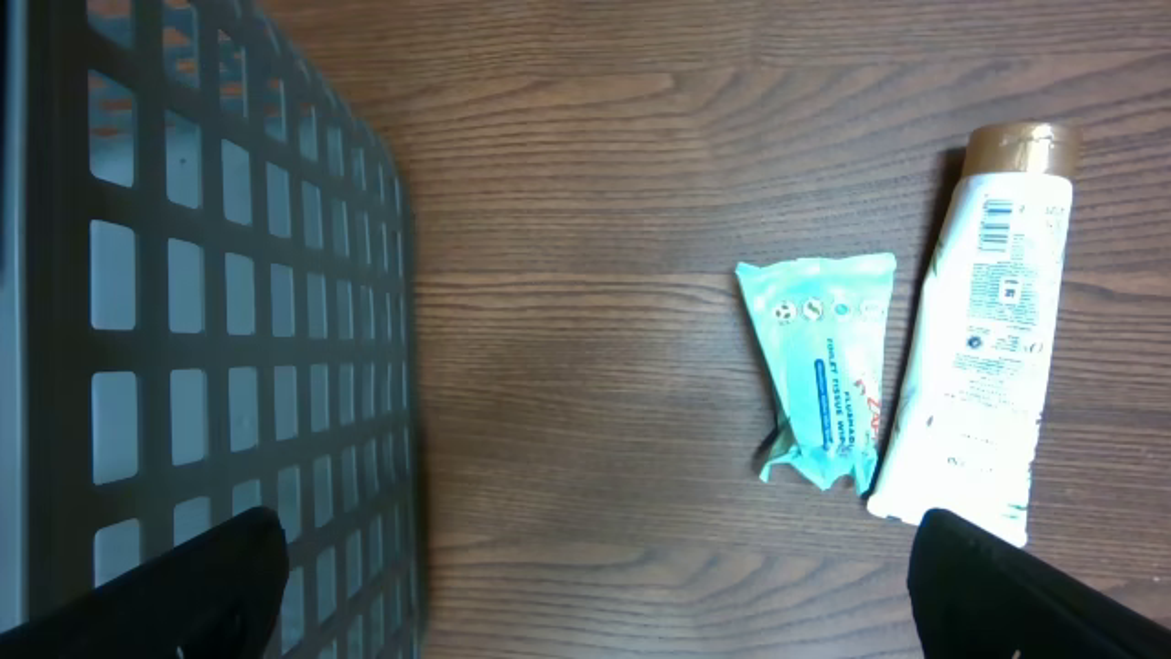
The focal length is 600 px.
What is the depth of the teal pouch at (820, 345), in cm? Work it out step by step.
Actual size ≈ 12.1 cm
Edges: (815, 258), (830, 484)
Apparent size = √((830 - 815)² + (484 - 258)²) = 226 px
Distance = focal length × actual size / apparent size = 600 × 12.1 / 226 = 32.1 cm
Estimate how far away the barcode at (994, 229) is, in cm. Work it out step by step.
Actual size ≈ 2.6 cm
Edges: (992, 252), (998, 199)
Apparent size = √((998 - 992)² + (252 - 199)²) = 53 px
Distance = focal length × actual size / apparent size = 600 × 2.6 / 53 = 29.4 cm
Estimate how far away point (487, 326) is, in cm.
37.2
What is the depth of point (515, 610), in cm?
36.5
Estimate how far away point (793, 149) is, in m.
0.35
